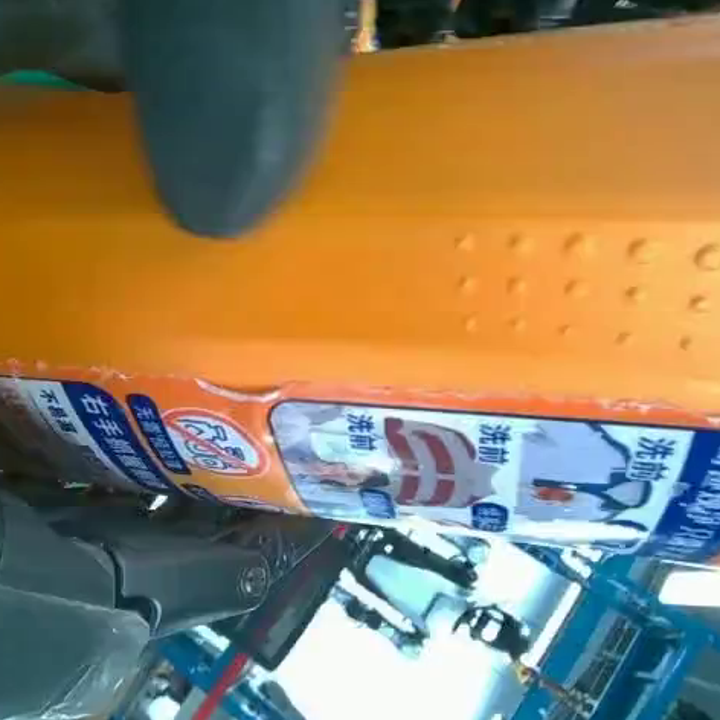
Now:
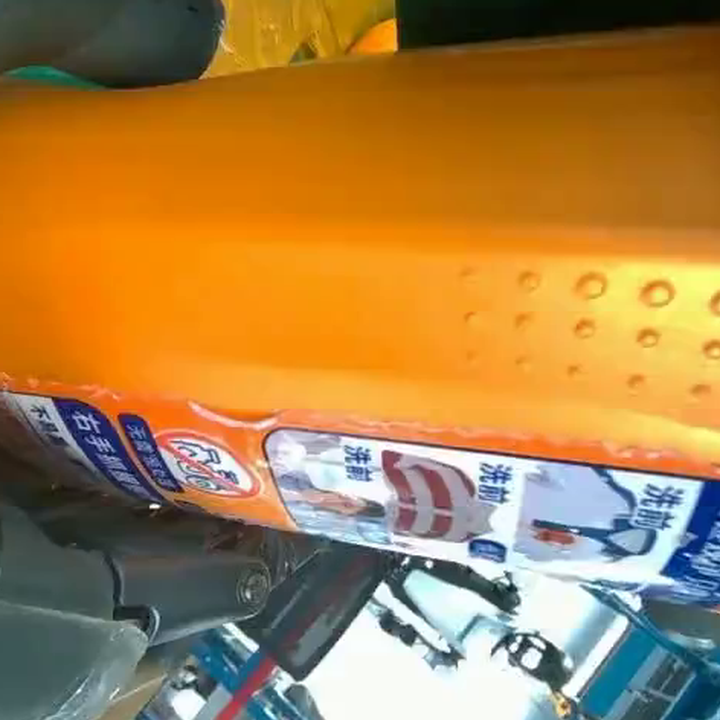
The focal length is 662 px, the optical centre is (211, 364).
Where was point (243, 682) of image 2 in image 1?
[217, 680]
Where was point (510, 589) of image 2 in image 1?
[466, 565]
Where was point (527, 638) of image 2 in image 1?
[486, 611]
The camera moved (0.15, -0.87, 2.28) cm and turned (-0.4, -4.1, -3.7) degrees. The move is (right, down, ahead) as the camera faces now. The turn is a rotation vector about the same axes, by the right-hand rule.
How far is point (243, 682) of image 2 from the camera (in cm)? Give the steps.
Same point in image 1: (217, 680)
Lens distortion: small
With the camera's turn undone = (217, 680) rotated by (0.4, 4.1, 3.7) degrees = (244, 676)
Shift in y = 676 - 682 = -6 px, too small to triangulate
Estimated depth ≈ 229.4 cm
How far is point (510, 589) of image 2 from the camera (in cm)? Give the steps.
Same point in image 1: (466, 565)
Lens distortion: small
With the camera's turn undone = (466, 565) rotated by (0.4, 4.1, 3.7) degrees = (507, 584)
Shift in y = 584 - 589 = -5 px, too small to triangulate
Estimated depth ≈ 256.9 cm
